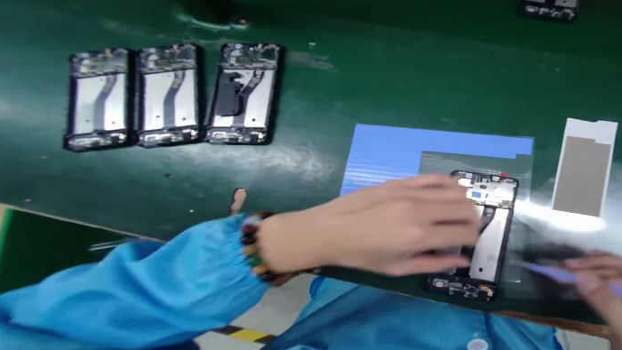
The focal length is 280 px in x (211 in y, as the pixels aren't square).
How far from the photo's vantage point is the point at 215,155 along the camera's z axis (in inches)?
15.55

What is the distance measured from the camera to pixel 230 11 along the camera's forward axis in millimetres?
424

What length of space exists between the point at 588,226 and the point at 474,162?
151mm

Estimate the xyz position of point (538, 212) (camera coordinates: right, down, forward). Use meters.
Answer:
(0.226, 0.052, 0.230)

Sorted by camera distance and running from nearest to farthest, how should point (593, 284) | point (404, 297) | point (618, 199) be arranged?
point (593, 284), point (618, 199), point (404, 297)

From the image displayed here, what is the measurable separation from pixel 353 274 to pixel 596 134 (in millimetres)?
329

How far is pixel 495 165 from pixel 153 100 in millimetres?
418

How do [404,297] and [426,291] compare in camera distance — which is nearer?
[426,291]

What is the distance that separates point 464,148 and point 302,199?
195 millimetres

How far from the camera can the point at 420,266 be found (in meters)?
0.207

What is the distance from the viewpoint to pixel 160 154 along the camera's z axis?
0.419 m

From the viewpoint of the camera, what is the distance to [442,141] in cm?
28.5

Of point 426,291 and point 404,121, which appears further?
point 404,121

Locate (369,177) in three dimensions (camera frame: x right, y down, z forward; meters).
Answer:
(0.061, 0.004, 0.312)

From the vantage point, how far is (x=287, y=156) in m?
0.357

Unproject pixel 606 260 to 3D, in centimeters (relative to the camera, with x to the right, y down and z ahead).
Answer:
(23.4, 9.6, 16.0)

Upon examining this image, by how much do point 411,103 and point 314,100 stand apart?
11.5 centimetres

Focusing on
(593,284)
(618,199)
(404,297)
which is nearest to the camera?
(593,284)

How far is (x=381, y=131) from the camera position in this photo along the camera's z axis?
1.041 feet

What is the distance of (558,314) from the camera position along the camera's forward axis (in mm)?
207

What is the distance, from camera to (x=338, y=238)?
0.676 feet

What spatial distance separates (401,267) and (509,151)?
19.8cm
